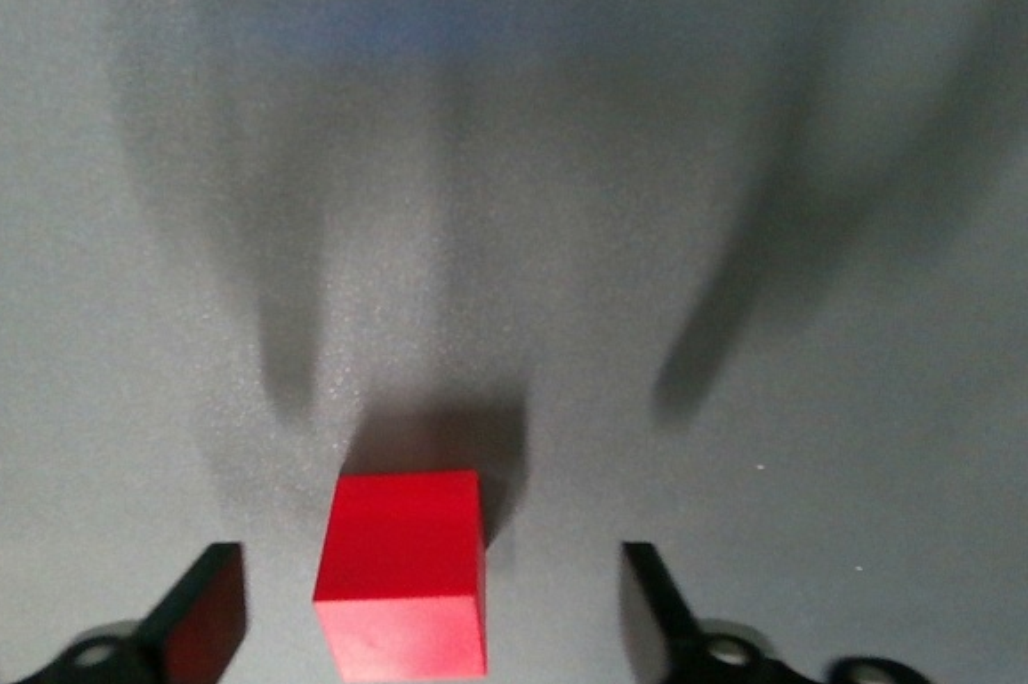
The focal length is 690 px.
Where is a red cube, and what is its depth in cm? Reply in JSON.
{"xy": [401, 580], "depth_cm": 14.5}
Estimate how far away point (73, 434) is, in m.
0.163
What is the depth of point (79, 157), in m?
0.122
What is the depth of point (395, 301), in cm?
13.9
